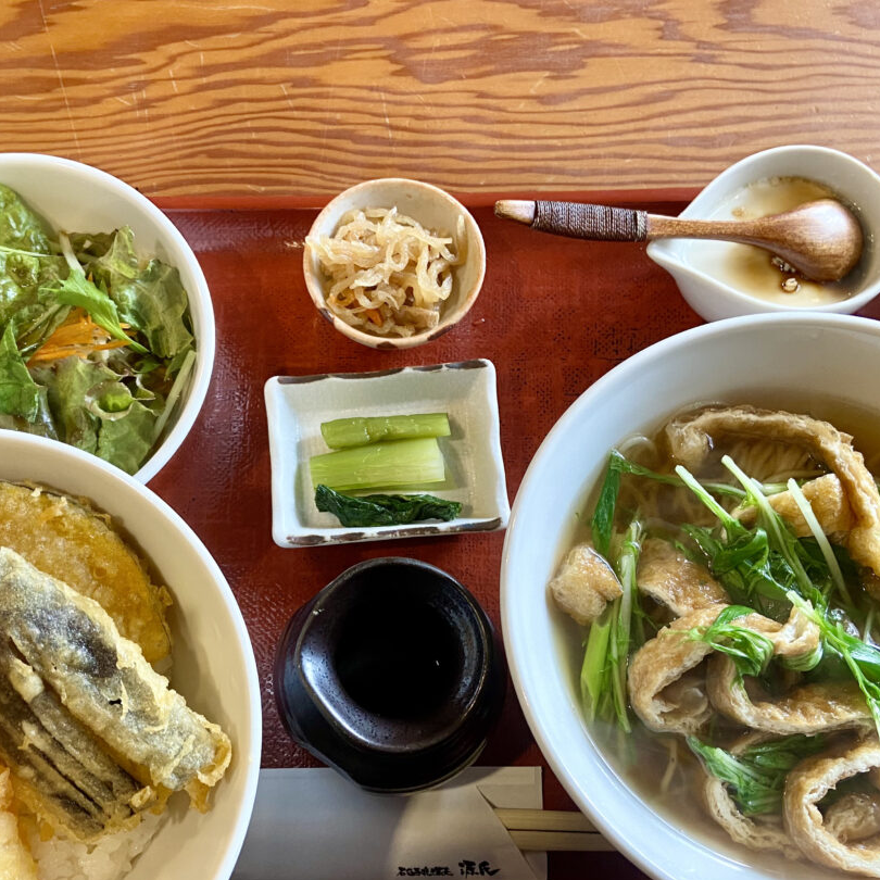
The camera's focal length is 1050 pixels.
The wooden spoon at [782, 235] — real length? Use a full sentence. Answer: Measured along its longest side, the wooden spoon at [782, 235] is about 12.6cm.
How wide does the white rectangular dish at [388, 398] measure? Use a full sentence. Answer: The width across the white rectangular dish at [388, 398] works out to 8.1cm.
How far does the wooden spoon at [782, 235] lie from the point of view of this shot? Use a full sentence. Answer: The distance from the camera to the wooden spoon at [782, 235] is 36.0cm.
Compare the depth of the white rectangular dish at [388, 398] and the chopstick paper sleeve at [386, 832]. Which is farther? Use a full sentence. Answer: Comparing how far the white rectangular dish at [388, 398] and the chopstick paper sleeve at [386, 832] are from the camera, the farther is the white rectangular dish.
